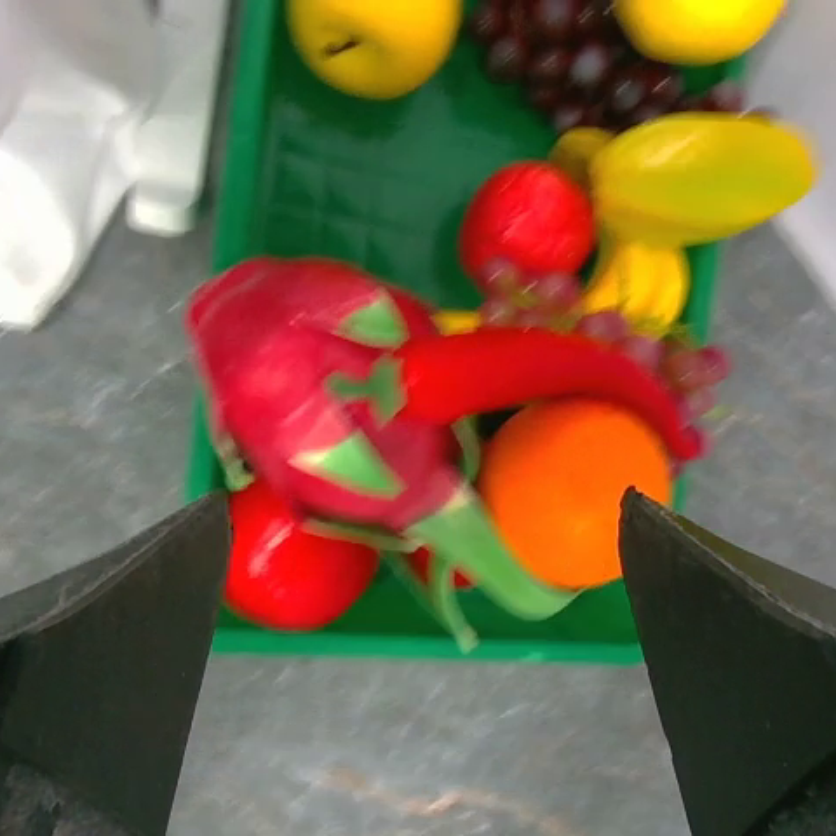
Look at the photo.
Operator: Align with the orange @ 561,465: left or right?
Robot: Pretty sure it's right.
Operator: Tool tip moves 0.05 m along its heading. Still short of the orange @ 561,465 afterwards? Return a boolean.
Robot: true
